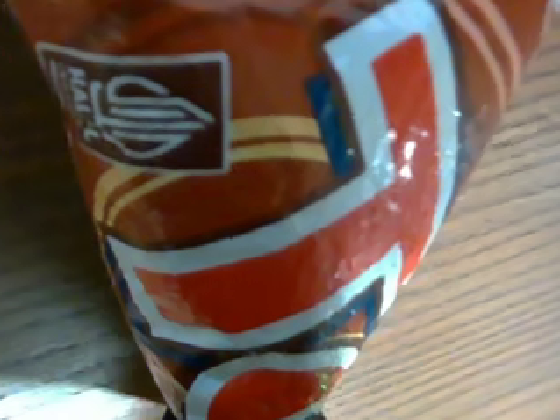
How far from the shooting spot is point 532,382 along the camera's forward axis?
0.153 m

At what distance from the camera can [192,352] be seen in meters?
0.064

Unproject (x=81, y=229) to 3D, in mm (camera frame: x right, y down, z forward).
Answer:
(-25, 2, 70)

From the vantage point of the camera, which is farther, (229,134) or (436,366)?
(436,366)

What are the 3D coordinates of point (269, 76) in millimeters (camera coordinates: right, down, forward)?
(-1, -12, 50)

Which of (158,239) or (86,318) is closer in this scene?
(158,239)

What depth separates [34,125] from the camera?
61 mm

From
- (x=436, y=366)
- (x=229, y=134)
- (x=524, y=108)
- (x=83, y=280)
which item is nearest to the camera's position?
(x=229, y=134)

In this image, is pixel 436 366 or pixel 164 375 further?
pixel 436 366

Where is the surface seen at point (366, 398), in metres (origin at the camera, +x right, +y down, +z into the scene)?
(0.018, 0.039, 0.122)

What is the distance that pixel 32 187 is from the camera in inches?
2.53

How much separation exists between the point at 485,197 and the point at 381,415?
57mm

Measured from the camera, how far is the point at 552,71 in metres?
0.093

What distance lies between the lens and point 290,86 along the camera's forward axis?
0.051 meters

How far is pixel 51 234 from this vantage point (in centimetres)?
6.9

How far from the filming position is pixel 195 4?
1.84 inches

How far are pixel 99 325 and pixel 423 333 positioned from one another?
6.7 cm

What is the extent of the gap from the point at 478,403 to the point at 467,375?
0.051ft

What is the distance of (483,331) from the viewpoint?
12.8cm

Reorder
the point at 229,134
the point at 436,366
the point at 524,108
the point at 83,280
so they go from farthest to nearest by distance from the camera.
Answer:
the point at 436,366 > the point at 524,108 > the point at 83,280 > the point at 229,134

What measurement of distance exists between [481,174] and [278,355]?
53 mm

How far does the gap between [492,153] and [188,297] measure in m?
0.061

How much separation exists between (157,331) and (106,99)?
2.8cm
